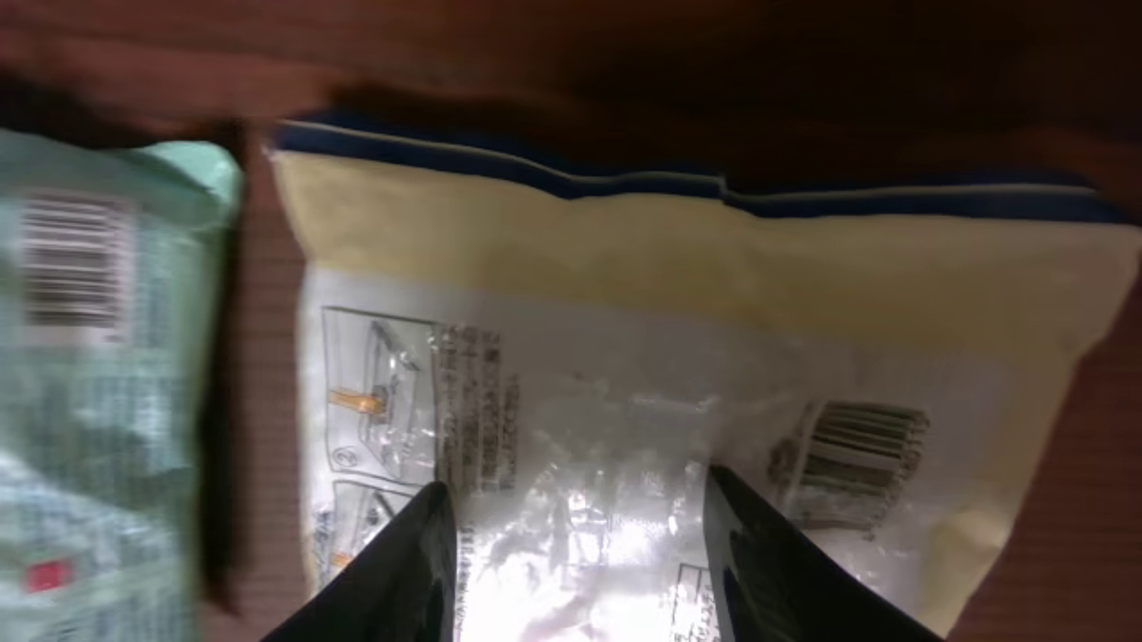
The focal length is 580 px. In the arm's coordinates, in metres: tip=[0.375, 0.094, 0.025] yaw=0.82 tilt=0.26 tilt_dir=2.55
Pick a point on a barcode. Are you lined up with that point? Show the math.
Barcode: at (77, 223)
Where the gripper would land: (572, 446)
Offset right in the picture ≈ -0.088 m
Offset up in the picture ≈ 0.049 m
Picture right, in the arm's axes = (cos(yaw), sin(yaw)) = (cos(0.82), sin(0.82)) = (0.682, 0.731)
Picture up, in the arm's axes = (-sin(yaw), cos(yaw)) = (-0.731, 0.682)
Move = offset right × picture right + offset up × picture up = -0.088 × (0.682, 0.731) + 0.049 × (-0.731, 0.682) = (-0.096, -0.031) m
Goal = tip + move = (0.375, 0.094) + (-0.096, -0.031) = (0.279, 0.063) m
Length of the move = √((-0.096)² + (-0.031)²) = 0.101 m
Lined up (within 0.02 m)? 0.101 ≥ 0.02, so no
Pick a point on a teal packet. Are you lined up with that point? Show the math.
Teal packet: at (116, 216)
Where the gripper would land: (572, 446)
Offset right in the picture ≈ -0.082 m
Offset up in the picture ≈ 0.050 m
Picture right, in the arm's axes = (cos(yaw), sin(yaw)) = (cos(0.82), sin(0.82)) = (0.682, 0.731)
Picture up, in the arm's axes = (-sin(yaw), cos(yaw)) = (-0.731, 0.682)
Move = offset right × picture right + offset up × picture up = -0.082 × (0.682, 0.731) + 0.050 × (-0.731, 0.682) = (-0.092, -0.026) m
Goal = tip + move = (0.375, 0.094) + (-0.092, -0.026) = (0.283, 0.068) m
Length of the move = √((-0.092)² + (-0.026)²) = 0.096 m
Lined up (within 0.02 m)? 0.096 ≥ 0.02, so no
